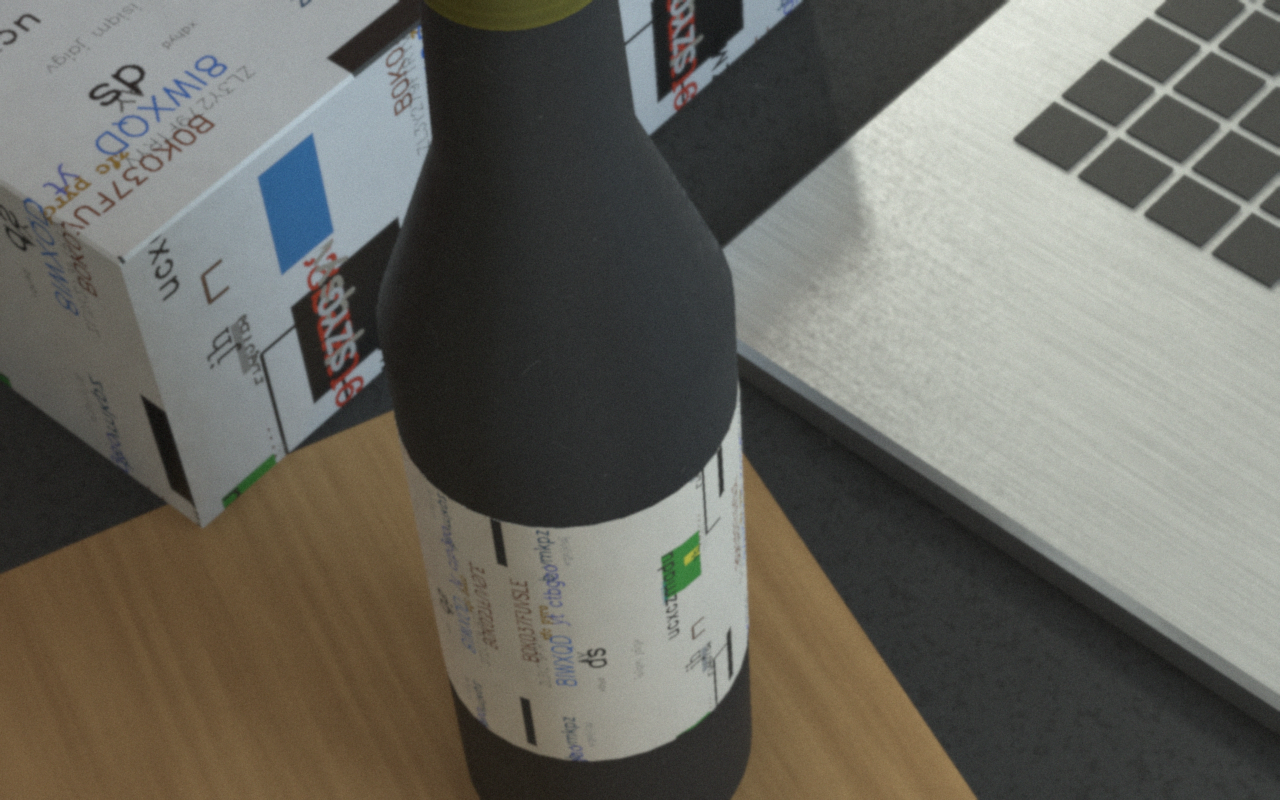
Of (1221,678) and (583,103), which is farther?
(1221,678)

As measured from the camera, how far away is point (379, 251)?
1.916 ft

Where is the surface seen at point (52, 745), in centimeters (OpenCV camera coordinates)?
(-12.3, 7.3, 55.2)

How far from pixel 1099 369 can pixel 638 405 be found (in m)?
0.194

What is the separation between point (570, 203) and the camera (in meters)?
0.398

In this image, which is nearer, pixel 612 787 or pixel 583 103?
pixel 583 103

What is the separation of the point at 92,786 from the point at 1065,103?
28.0 centimetres

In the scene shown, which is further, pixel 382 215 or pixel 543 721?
pixel 382 215

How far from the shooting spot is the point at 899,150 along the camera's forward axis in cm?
62.9

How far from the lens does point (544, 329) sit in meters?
0.408

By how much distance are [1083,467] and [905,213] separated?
8.3cm

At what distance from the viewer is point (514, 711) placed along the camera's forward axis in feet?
1.603

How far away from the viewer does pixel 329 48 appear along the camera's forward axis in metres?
0.549

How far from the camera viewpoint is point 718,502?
17.97 inches

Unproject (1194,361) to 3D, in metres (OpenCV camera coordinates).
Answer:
(0.123, -0.009, 0.584)

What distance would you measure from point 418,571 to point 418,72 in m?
0.108

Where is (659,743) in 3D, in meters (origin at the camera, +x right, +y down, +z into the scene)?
(0.004, 0.065, 0.496)

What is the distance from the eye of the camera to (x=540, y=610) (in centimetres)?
45.7

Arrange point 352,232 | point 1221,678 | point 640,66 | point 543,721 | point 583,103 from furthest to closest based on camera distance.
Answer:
point 640,66, point 352,232, point 1221,678, point 543,721, point 583,103

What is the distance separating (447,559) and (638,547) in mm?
37

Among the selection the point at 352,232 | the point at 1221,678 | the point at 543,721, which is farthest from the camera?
the point at 352,232

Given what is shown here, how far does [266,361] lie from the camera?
0.571 meters

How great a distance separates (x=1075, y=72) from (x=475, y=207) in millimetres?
280
